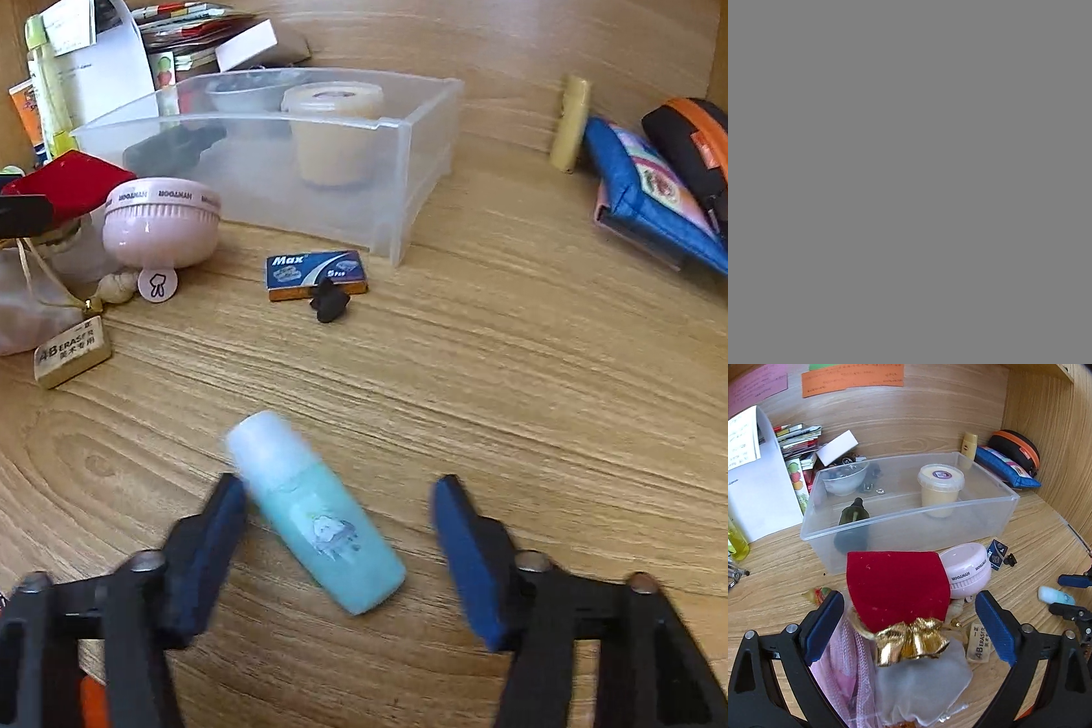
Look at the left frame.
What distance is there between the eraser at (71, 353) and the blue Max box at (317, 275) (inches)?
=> About 4.8 in, straight-line.
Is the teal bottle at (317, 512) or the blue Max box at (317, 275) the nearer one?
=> The teal bottle is closest.
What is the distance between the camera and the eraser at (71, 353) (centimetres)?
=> It's about 15.3 cm away.
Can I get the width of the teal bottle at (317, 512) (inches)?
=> 1.0 in or so.
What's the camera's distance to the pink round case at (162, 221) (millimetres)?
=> 153 mm or so.
